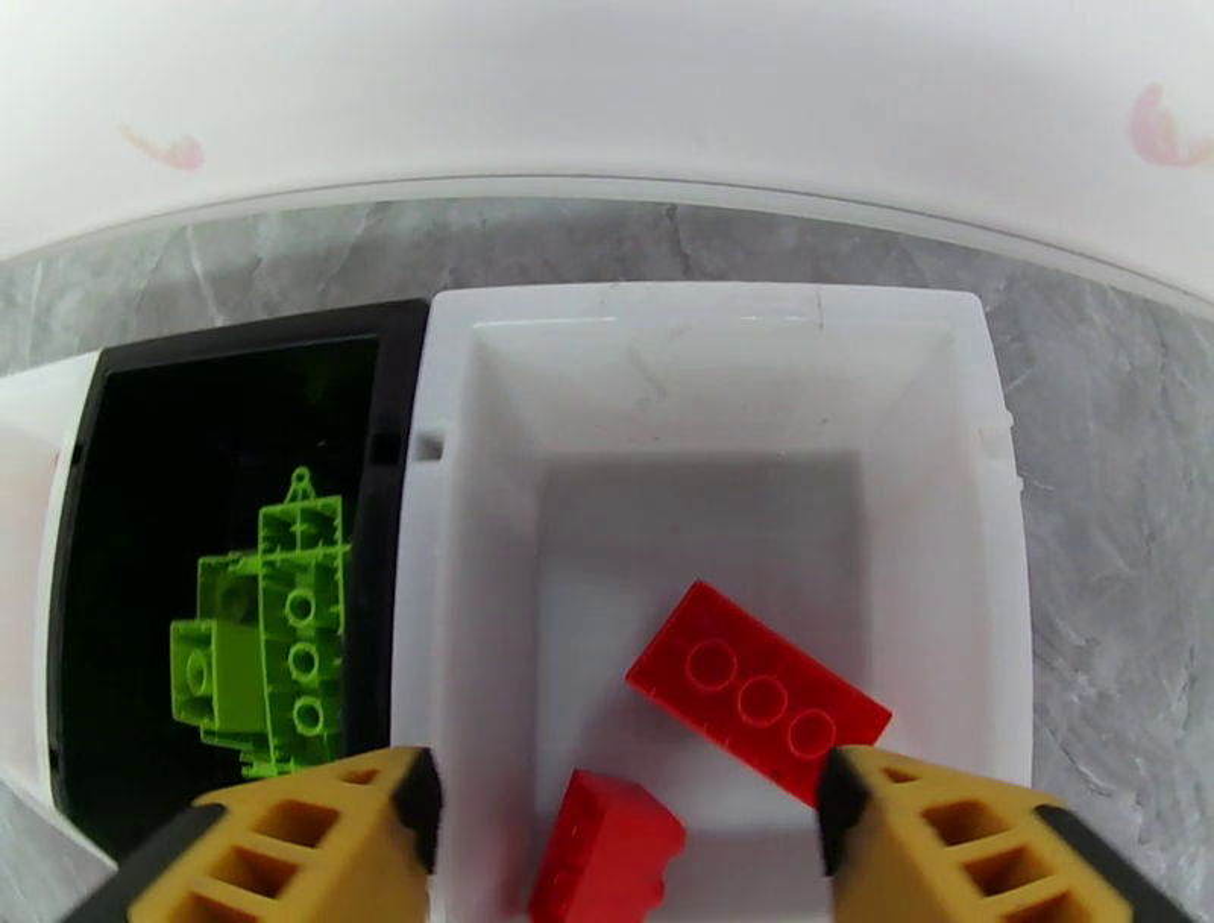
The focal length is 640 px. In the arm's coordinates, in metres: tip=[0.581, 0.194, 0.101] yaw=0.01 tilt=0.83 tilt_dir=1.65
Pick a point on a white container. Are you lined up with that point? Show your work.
White container: at (798, 447)
Going straight down, the gripper lands at: (652, 742)
Gap right in the image ≈ 0.045 m
Gap up in the image ≈ 0.083 m
Image right, in the arm's axes = (cos(yaw), sin(yaw)) = (cos(0.01), sin(0.01)) = (1.000, 0.010)
Image up, in the arm's axes = (-sin(yaw), cos(yaw)) = (-0.010, 1.000)
Move = gap right × image right + gap up × image up = 0.045 × (1.000, 0.010) + 0.083 × (-0.010, 1.000) = (0.044, 0.083) m
New position = tip + move = (0.581, 0.194) + (0.044, 0.083) = (0.625, 0.277) m
Length of the move = √(0.044² + 0.083²) = 0.094 m
Lined up (within 0.02 m)? 0.094 ≥ 0.02, so no
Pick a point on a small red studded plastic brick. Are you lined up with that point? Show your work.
Small red studded plastic brick: at (713, 668)
Going straight down, the gripper lands at: (652, 742)
Gap right in the image ≈ 0.016 m
Gap up in the image ≈ 0.020 m
Image right, in the arm's axes = (cos(yaw), sin(yaw)) = (cos(0.01), sin(0.01)) = (1.000, 0.010)
Image up, in the arm's axes = (-sin(yaw), cos(yaw)) = (-0.010, 1.000)
Move = gap right × image right + gap up × image up = 0.016 × (1.000, 0.010) + 0.020 × (-0.010, 1.000) = (0.016, 0.020) m
New position = tip + move = (0.581, 0.194) + (0.016, 0.020) = (0.597, 0.214) m
Length of the move = √(0.016² + 0.020²) = 0.026 m
Lined up (within 0.02 m)? 0.026 ≥ 0.02, so no
